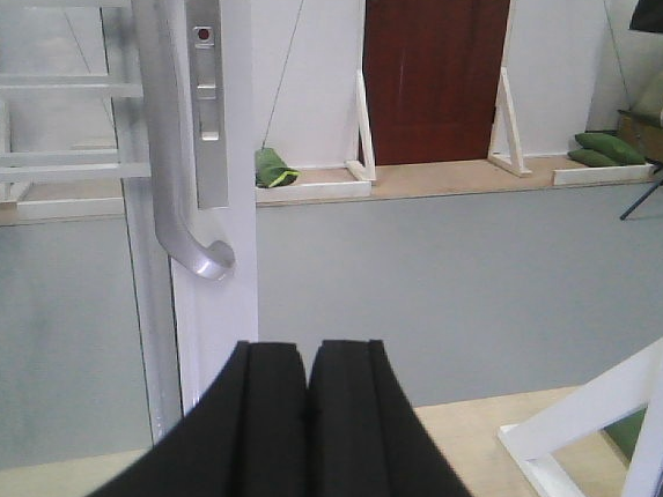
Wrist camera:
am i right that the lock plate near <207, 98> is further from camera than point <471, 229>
nope
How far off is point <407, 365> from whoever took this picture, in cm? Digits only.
170.5
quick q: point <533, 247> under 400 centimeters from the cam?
yep
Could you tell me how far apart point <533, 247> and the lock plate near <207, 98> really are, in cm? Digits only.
227.3
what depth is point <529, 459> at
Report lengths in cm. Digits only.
136.8
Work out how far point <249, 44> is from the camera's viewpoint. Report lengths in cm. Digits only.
45.9
